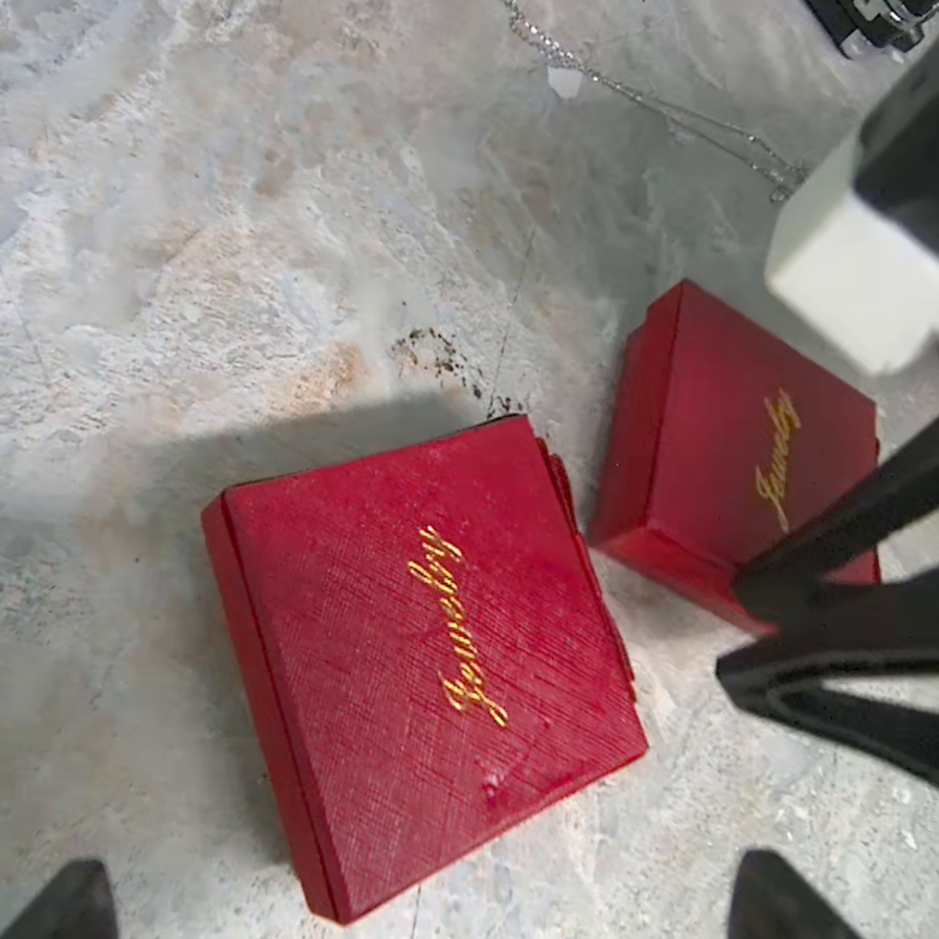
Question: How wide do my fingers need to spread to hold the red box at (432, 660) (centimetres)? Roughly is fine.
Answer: 9 cm.

